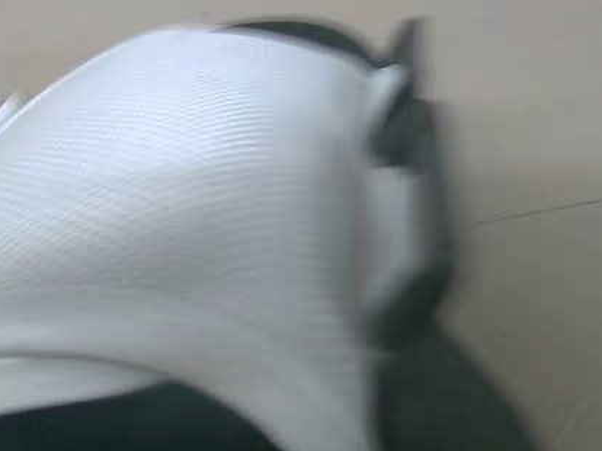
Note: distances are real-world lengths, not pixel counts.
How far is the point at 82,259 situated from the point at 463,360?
0.154 ft

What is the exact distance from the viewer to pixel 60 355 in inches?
2.45

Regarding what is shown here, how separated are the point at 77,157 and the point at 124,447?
0.039 meters

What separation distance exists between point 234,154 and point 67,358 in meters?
0.032

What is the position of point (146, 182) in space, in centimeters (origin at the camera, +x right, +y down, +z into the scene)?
(-1.9, -0.5, 7.0)

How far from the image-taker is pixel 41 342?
0.207ft

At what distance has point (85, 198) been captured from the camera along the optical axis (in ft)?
0.229

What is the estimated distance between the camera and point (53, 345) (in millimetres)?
63

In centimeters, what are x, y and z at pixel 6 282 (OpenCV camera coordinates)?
(-3.5, 0.7, 6.6)

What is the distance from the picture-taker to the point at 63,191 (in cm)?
7.2

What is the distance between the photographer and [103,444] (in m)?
0.061

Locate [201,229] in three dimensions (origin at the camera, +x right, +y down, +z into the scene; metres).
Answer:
(-0.011, 0.000, 0.066)

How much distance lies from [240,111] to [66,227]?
3.0cm

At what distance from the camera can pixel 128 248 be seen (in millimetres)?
64

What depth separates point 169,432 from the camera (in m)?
0.060

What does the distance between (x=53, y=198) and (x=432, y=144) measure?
5.3 cm

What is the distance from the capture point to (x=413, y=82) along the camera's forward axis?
4.30 inches
